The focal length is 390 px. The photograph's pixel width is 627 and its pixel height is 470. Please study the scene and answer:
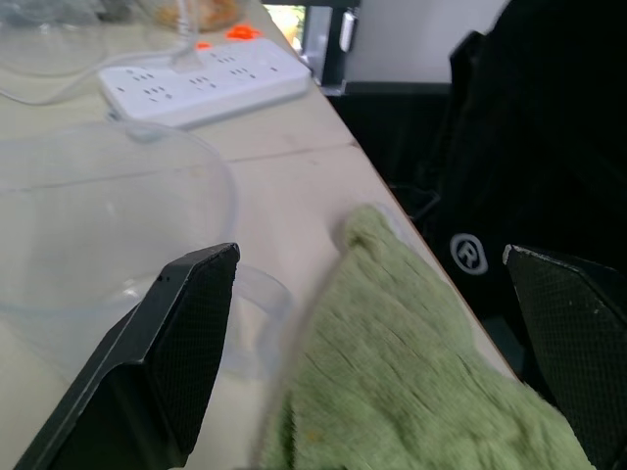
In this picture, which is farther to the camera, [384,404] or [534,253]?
[384,404]

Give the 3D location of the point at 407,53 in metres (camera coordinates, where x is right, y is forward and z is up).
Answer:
(0.208, 0.821, 0.390)

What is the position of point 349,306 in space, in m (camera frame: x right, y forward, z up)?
(0.020, 0.195, -0.037)

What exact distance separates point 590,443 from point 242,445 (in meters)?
0.152

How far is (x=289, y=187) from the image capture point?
308 millimetres

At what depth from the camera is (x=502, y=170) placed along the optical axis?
0.361 metres

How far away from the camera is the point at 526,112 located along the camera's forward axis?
320 mm

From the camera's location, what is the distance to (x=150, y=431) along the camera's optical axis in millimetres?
61

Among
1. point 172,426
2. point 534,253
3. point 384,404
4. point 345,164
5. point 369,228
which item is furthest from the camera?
point 345,164

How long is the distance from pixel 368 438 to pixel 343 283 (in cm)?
8.0

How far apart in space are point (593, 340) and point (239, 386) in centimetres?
16.7

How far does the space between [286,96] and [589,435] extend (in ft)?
1.214

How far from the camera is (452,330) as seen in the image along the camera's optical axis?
18.4 centimetres

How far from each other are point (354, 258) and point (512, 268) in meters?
0.141

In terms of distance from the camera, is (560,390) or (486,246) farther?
(486,246)

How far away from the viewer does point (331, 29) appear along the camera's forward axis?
0.795 meters

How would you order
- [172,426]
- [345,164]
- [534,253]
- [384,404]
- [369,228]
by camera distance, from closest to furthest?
1. [172,426]
2. [534,253]
3. [384,404]
4. [369,228]
5. [345,164]

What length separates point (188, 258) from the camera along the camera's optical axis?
8.5 centimetres

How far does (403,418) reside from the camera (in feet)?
0.531

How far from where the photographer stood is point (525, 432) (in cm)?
16.7

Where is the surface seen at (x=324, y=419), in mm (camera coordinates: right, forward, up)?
(6, 162, -78)

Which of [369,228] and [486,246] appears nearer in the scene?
[369,228]

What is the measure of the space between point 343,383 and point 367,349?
1.9 centimetres
